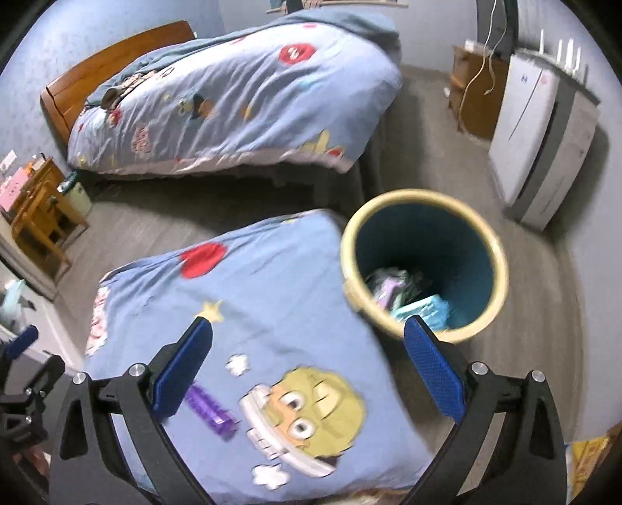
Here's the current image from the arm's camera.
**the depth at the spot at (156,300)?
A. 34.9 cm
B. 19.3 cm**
A

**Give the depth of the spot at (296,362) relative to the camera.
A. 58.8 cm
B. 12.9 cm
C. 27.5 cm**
C

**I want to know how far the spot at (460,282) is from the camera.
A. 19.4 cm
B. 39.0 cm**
B

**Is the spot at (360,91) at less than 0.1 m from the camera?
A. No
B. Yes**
A

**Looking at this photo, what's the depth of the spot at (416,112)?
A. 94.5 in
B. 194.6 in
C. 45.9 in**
C

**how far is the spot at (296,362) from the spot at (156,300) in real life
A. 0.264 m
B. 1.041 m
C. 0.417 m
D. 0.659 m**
A

